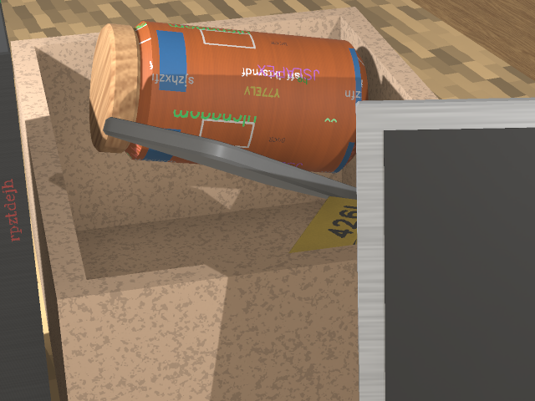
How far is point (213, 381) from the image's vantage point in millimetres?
561

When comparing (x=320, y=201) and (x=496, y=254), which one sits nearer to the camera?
(x=496, y=254)

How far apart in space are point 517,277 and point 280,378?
12.3 centimetres

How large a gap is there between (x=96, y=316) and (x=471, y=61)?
23.93 inches

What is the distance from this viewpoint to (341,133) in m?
0.742

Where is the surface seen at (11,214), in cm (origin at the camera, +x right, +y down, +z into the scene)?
(-9.4, 0.5, 51.9)

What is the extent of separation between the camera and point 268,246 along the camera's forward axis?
815mm

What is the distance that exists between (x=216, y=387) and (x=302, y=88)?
8.61 inches

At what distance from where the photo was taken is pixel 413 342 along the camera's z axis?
19.38 inches

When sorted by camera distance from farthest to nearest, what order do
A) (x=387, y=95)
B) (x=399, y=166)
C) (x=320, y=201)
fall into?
(x=320, y=201) > (x=387, y=95) > (x=399, y=166)

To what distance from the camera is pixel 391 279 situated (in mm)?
487

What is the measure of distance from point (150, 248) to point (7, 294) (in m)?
0.286

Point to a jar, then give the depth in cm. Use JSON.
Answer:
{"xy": [230, 91], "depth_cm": 72.1}

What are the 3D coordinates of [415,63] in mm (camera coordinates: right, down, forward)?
(113, -105, 1083)

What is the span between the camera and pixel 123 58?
711 millimetres

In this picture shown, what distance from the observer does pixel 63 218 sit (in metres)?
0.591

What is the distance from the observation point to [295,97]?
731 mm

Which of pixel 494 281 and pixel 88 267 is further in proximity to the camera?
pixel 88 267
